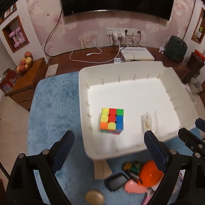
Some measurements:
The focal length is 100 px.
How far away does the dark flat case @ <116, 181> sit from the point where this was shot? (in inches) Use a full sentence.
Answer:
From the lens, the dark flat case @ <116, 181> is about 7.0 in away.
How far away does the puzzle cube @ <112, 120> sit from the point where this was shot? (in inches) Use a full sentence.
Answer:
From the lens, the puzzle cube @ <112, 120> is about 8.7 in away.
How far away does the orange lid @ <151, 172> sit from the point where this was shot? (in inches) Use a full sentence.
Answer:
From the lens, the orange lid @ <151, 172> is about 6.0 in away.
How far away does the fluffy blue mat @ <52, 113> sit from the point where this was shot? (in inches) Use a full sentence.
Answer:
From the lens, the fluffy blue mat @ <52, 113> is about 11.7 in away.
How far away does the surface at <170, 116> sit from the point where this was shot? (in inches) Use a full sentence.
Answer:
From the lens, the surface at <170, 116> is about 10.4 in away.
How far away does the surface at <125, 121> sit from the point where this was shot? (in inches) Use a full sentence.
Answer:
From the lens, the surface at <125, 121> is about 10.7 in away.
